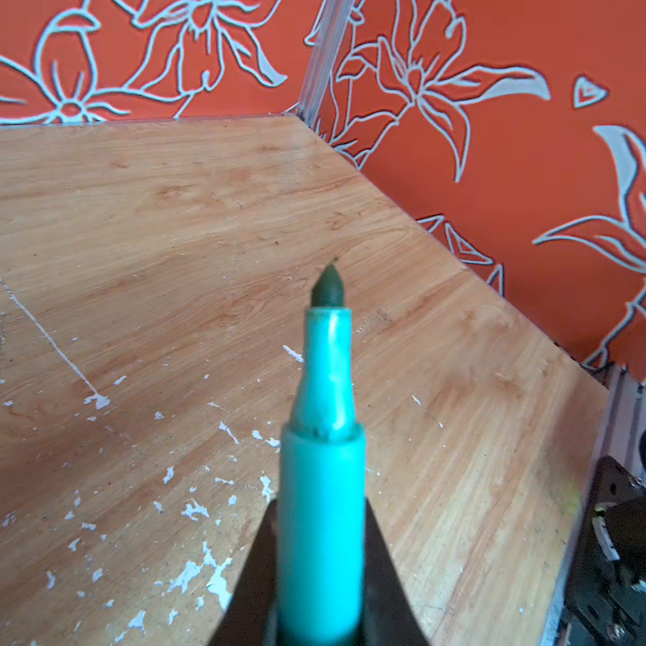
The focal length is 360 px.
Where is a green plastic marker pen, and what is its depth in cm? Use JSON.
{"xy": [339, 438], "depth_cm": 5.6}
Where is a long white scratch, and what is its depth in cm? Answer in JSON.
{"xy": [95, 398], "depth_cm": 28.0}
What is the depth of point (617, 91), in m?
0.477
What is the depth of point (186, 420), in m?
0.294
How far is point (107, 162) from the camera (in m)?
0.454
